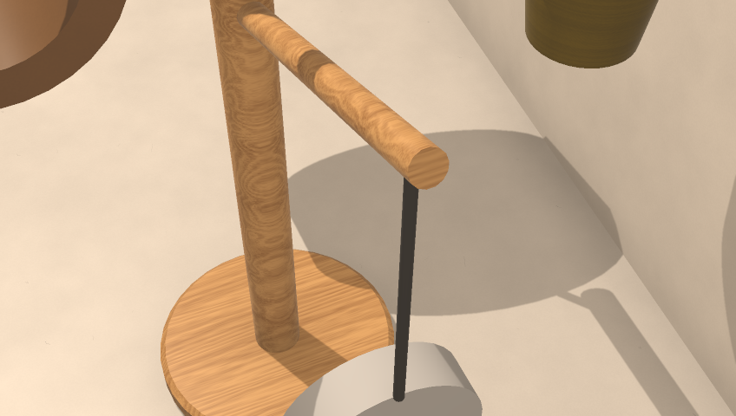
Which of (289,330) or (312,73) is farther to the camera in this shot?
(289,330)

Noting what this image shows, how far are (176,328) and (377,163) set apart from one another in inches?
6.83

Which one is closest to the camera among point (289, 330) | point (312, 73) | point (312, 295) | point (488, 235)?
point (312, 73)

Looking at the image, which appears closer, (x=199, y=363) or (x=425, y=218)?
(x=199, y=363)

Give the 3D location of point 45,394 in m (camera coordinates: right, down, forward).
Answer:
(-0.164, 0.095, 0.490)

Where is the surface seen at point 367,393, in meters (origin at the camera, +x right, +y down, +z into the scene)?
(0.000, 0.060, 0.310)

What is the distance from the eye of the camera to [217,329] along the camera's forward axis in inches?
19.71

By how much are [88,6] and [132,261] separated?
25.1cm

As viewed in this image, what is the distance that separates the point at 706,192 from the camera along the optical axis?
46.0 centimetres

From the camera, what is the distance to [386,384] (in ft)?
1.022

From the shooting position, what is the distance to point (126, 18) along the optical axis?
70.4cm

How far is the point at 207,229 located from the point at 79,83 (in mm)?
166

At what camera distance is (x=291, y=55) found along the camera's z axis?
0.948 ft

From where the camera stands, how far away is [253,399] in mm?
473

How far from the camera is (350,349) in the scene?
1.617 feet

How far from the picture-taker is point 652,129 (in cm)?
49.3

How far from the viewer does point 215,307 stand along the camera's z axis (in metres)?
0.511

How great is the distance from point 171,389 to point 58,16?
8.56 inches

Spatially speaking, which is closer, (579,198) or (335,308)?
(335,308)

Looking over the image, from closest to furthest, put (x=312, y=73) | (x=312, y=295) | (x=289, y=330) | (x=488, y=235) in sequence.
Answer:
(x=312, y=73) < (x=289, y=330) < (x=312, y=295) < (x=488, y=235)

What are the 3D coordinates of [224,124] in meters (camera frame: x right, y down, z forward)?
(-0.094, -0.055, 0.628)

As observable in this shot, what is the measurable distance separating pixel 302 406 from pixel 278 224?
12.0cm

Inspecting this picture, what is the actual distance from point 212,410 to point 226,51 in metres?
0.197
